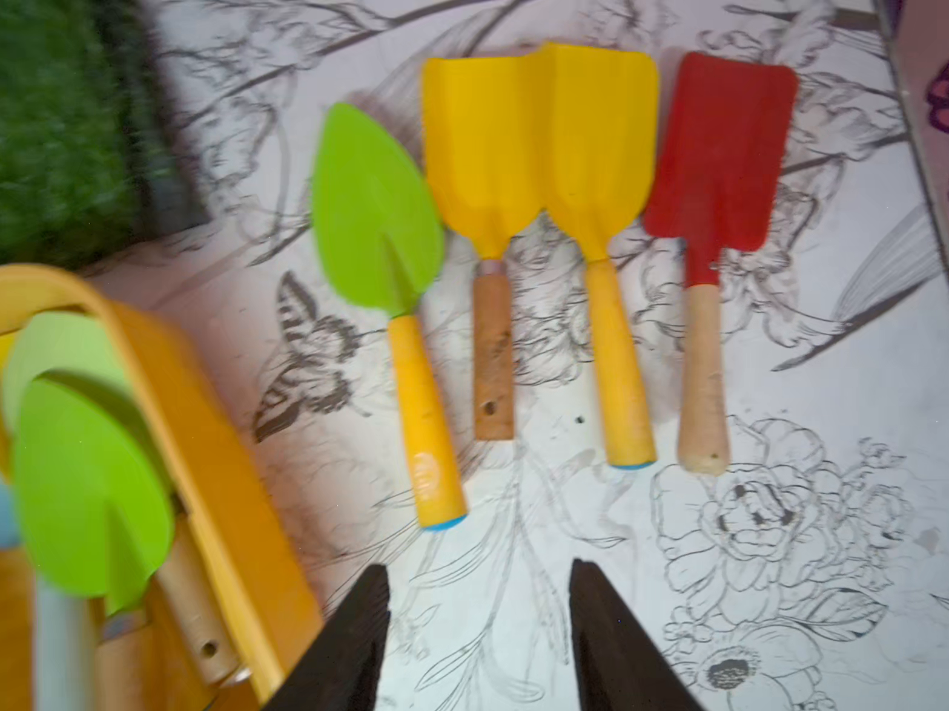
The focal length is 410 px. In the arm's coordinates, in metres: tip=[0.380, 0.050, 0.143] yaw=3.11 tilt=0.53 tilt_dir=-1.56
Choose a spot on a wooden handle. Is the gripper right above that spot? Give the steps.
Wooden handle: pixel (703, 437)
Spot straight below the gripper: (489, 471)
Error right in the picture ≈ 0.098 m
Error up in the picture ≈ 0.024 m
Picture right, in the arm's axes = (cos(yaw), sin(yaw)) = (cos(3.11), sin(3.11)) = (-1.000, 0.032)
Picture up, in the arm's axes = (-sin(yaw), cos(yaw)) = (-0.032, -1.000)
Move = error right × picture right + error up × picture up = 0.098 × (-1.000, 0.032) + 0.024 × (-0.032, -1.000) = (-0.099, -0.021) m
New position = tip + move = (0.380, 0.050) + (-0.099, -0.021) = (0.281, 0.029) m
Distance to move = √((-0.099)² + (-0.021)²) = 0.101 m
Lined up (within 0.02 m)? 0.101 ≥ 0.02, so no
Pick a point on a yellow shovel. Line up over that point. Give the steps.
Yellow shovel: pixel (481, 134)
Spot straight below the gripper: (489, 471)
Error right in the picture ≈ -0.005 m
Error up in the picture ≈ 0.173 m
Picture right, in the arm's axes = (cos(yaw), sin(yaw)) = (cos(3.11), sin(3.11)) = (-1.000, 0.032)
Picture up, in the arm's axes = (-sin(yaw), cos(yaw)) = (-0.032, -1.000)
Move = error right × picture right + error up × picture up = -0.005 × (-1.000, 0.032) + 0.173 × (-0.032, -1.000) = (-0.001, -0.173) m
New position = tip + move = (0.380, 0.050) + (-0.001, -0.173) = (0.379, -0.123) m
Distance to move = √((-0.001)² + (-0.173)²) = 0.173 m
Lined up before moving (within 0.02 m)? 0.173 ≥ 0.02, so no
